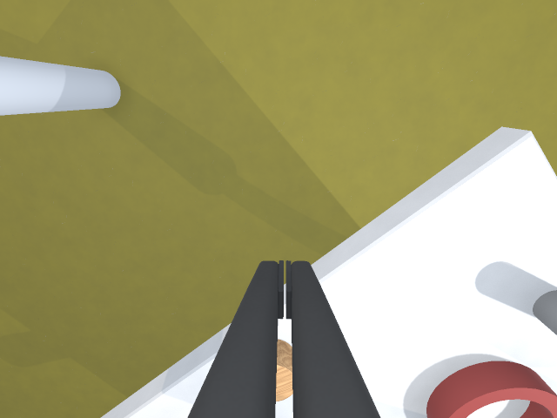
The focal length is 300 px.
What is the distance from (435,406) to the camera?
24.8cm

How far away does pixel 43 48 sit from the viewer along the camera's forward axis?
740 millimetres

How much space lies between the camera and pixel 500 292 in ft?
0.720

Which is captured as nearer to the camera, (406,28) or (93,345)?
(406,28)

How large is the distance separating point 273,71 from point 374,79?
0.255m

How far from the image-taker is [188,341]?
1.063 metres

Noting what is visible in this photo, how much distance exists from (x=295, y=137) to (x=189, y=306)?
65.5 cm

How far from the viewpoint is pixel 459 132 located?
800 mm

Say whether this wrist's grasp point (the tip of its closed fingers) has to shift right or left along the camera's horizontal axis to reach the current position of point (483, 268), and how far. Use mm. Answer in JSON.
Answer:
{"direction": "right", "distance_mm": 143}

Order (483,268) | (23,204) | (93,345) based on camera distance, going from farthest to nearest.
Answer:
(93,345) → (23,204) → (483,268)

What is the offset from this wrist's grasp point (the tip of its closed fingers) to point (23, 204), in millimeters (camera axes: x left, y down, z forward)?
(755, -35, 790)

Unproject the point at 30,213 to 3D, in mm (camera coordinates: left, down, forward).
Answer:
(741, 14, 896)

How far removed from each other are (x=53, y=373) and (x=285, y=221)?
3.477 feet

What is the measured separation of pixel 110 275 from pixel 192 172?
1.491ft

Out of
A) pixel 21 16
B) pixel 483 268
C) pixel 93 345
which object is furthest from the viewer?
pixel 93 345

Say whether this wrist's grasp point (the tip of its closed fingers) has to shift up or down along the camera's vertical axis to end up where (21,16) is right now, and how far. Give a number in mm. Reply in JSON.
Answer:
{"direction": "up", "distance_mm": 480}

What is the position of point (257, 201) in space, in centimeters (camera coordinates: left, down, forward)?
(6.2, -2.2, 87.5)

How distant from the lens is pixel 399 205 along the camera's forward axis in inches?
8.64

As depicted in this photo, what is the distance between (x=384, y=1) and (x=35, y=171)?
1.018 m

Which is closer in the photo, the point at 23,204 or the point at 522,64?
the point at 522,64

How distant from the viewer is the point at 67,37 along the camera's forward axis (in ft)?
2.400

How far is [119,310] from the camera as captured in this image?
1.018m

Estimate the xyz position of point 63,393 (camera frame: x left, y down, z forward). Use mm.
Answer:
(828, 711, 1160)

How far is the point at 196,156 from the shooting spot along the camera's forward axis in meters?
0.830

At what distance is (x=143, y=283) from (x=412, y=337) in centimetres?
93.4

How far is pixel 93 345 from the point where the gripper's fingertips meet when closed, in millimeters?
1270
